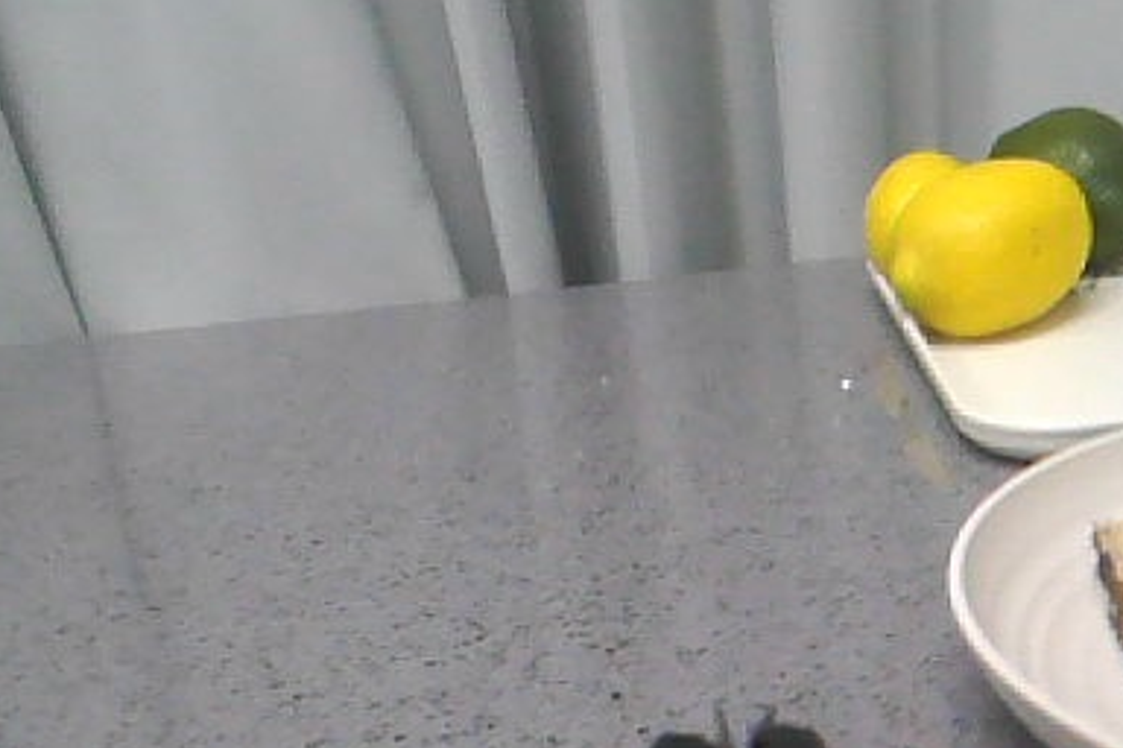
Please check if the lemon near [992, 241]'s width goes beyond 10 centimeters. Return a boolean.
False
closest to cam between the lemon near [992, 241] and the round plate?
The round plate
